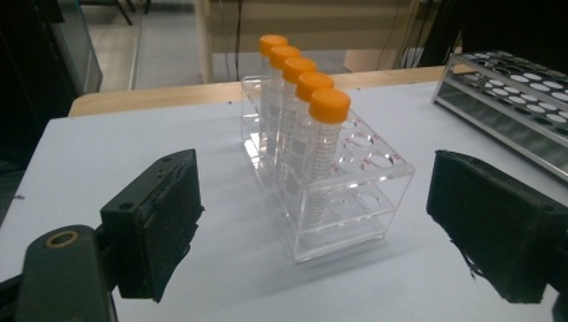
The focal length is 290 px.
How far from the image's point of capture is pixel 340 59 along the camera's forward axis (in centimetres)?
243.8

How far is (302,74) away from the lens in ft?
0.556

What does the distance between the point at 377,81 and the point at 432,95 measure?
0.109m

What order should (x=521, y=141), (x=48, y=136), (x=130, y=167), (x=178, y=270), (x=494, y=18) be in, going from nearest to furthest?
(x=178, y=270)
(x=130, y=167)
(x=48, y=136)
(x=521, y=141)
(x=494, y=18)

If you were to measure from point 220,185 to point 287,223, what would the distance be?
83mm

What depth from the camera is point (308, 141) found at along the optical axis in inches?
6.71

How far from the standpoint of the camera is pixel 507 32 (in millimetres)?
1165

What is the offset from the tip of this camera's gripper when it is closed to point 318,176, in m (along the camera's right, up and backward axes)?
(0.011, -0.007, -0.065)

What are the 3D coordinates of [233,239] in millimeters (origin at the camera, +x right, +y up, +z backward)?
(-38, -60, -222)

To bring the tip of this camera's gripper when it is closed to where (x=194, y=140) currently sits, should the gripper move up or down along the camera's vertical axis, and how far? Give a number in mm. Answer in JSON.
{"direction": "up", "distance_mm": 24}

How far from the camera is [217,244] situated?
0.217 m

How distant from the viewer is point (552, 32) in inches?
39.74

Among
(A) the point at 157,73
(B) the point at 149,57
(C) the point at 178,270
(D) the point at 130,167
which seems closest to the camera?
(C) the point at 178,270

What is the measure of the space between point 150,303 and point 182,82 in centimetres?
197.8

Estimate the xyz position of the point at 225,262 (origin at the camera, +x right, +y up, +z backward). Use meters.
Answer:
(-0.041, -0.072, -0.206)

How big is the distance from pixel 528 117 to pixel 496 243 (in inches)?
13.26

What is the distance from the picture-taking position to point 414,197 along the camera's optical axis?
0.273 meters

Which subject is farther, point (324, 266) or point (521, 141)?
point (521, 141)

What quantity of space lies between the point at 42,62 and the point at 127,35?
5.935 feet

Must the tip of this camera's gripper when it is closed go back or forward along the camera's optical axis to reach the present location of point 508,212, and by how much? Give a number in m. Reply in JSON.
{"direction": "back", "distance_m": 0.041}

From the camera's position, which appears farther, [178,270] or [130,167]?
[130,167]

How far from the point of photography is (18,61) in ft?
3.172

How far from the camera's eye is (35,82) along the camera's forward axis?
1043mm

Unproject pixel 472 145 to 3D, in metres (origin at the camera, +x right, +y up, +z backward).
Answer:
(0.230, 0.019, -0.352)

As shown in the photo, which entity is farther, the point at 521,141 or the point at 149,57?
the point at 149,57

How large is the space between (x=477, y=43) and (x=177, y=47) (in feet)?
7.063

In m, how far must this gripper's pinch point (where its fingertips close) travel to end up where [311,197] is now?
0.065
